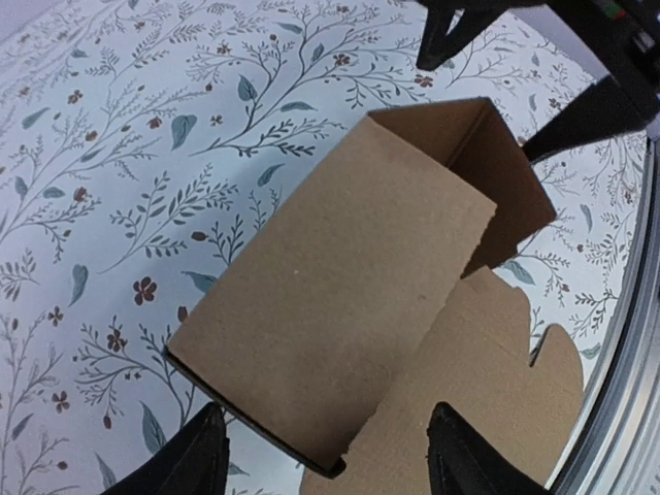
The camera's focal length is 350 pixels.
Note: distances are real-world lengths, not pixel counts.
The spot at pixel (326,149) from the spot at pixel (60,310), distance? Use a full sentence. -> Taking depth into account, the spot at pixel (326,149) and the spot at pixel (60,310) are 8.4 in apart.
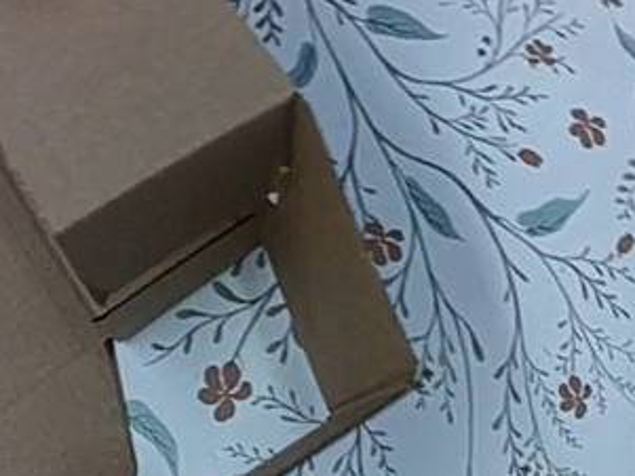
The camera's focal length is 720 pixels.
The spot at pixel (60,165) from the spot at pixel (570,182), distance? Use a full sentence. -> Taking depth into account, the spot at pixel (60,165) and the spot at pixel (570,182) are 7.6 in apart.
